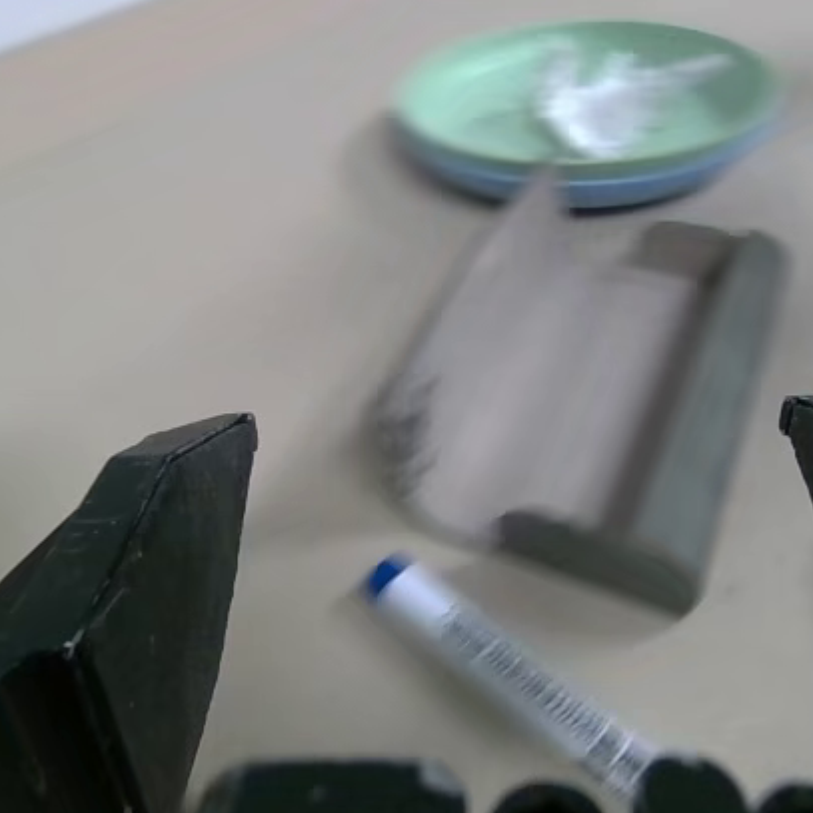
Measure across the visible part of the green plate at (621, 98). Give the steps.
Actual span ~ 16.4 cm
Opposite edges: (396, 98), (778, 98)
Span in pixels = 778 - 396 = 382 px
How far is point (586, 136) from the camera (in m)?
0.36
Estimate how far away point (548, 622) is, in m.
0.19
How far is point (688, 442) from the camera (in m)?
0.20
